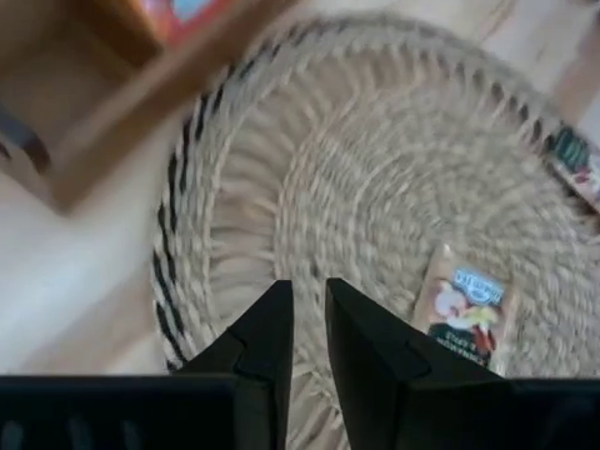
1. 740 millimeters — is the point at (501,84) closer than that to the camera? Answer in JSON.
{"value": true}
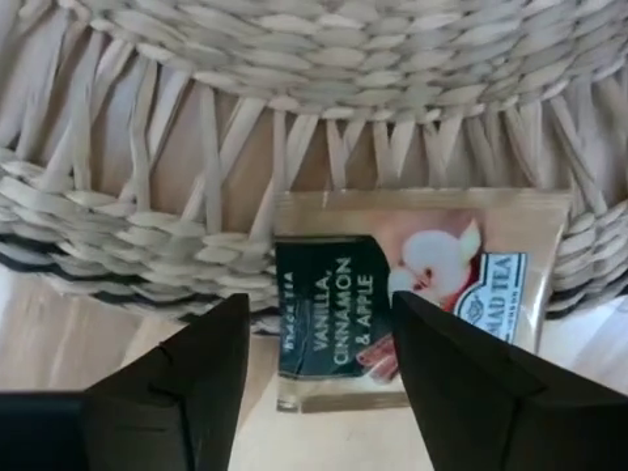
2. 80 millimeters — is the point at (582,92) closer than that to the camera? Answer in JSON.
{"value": false}
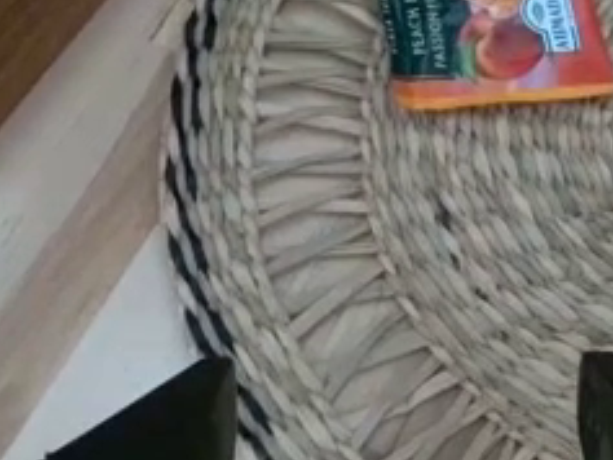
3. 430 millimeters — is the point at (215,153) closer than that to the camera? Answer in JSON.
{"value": true}
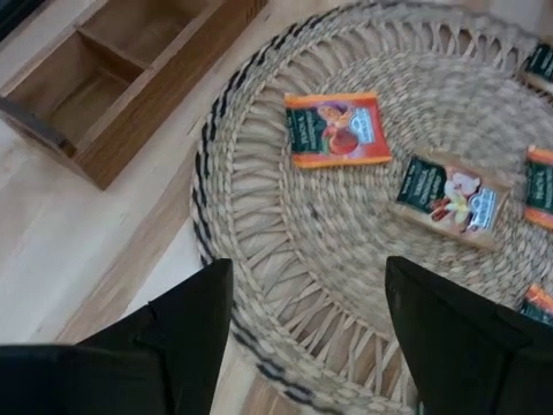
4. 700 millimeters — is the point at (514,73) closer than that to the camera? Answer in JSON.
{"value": true}
